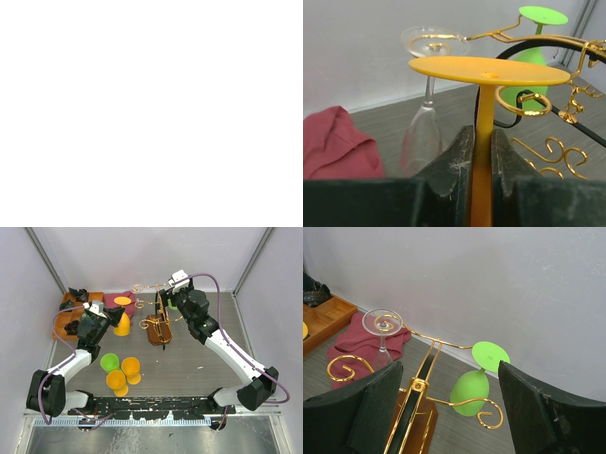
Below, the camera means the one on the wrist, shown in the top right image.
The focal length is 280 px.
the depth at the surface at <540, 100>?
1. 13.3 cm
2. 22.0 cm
2
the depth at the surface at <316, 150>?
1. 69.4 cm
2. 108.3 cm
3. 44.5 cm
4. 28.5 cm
3
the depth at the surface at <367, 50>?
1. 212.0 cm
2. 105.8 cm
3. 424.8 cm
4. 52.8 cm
4
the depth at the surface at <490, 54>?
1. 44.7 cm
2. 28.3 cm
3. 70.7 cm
3
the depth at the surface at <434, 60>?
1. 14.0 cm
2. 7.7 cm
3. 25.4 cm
1
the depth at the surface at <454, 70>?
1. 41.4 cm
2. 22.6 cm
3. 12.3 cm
3
